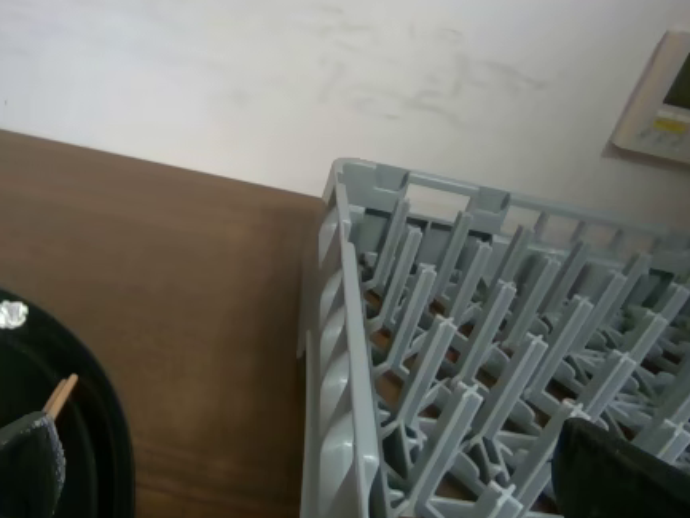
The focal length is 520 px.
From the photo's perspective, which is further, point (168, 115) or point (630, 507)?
point (168, 115)

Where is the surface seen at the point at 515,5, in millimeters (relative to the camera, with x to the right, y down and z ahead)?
(171, -255, 529)

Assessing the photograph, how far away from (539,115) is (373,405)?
48.3 centimetres

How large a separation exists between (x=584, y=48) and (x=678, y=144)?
0.159 m

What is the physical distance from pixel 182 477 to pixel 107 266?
0.204 m

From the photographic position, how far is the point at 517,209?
49.5 centimetres

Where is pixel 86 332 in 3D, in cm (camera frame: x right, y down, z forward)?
(-17.4, 5.0, 33.6)

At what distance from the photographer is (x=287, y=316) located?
0.410 metres

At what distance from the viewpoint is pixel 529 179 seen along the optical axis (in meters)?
0.624

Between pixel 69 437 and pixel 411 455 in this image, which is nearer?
pixel 69 437

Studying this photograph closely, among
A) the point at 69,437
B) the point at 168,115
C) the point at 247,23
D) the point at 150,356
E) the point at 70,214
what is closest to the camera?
the point at 69,437

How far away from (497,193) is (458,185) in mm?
38

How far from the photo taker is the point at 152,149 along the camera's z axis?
589mm

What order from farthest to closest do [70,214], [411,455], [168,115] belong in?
[168,115], [70,214], [411,455]

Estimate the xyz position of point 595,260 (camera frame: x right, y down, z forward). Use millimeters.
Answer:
(239, 1, 514)

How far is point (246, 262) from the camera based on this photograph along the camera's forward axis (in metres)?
0.463

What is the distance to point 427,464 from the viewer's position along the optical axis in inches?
10.29

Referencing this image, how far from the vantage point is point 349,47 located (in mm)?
542

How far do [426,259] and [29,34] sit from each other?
18.82 inches

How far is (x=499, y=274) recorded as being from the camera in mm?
508

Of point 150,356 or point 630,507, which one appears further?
point 150,356

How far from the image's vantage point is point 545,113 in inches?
23.05

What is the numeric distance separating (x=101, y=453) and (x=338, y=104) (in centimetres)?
43.2
